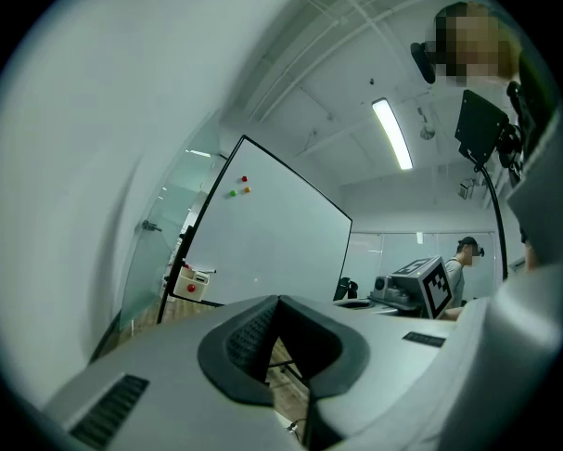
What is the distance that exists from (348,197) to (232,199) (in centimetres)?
401.5

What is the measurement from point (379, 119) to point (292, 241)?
1810 mm

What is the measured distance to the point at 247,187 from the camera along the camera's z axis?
0.72 m

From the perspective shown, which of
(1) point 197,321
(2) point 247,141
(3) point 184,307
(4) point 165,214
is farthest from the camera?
(3) point 184,307

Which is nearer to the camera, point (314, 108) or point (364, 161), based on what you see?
point (314, 108)

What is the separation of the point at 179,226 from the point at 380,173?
447.9 centimetres

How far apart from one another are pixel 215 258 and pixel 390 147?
359.9cm

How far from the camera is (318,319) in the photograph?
0.07 m

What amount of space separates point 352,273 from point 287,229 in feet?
10.17

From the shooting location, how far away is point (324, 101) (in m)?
1.88

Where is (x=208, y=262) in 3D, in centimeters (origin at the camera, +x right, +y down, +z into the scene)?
(-34.0, 17.2, 59.3)

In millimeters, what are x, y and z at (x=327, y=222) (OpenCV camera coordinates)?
(372, -26, 1095)

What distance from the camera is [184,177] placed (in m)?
1.29

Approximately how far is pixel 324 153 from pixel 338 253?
290.9cm

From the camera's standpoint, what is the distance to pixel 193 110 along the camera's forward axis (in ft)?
2.67

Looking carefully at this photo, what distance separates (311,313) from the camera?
7.8cm

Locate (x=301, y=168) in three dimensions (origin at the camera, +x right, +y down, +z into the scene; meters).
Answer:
(0.480, -1.331, 3.116)

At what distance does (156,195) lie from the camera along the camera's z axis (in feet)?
2.94

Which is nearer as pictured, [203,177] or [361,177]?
[203,177]

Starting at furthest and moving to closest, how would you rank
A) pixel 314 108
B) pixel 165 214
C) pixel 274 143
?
pixel 274 143 > pixel 314 108 > pixel 165 214

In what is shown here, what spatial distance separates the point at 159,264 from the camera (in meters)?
1.29

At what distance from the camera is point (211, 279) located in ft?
1.96

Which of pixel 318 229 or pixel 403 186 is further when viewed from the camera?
pixel 403 186
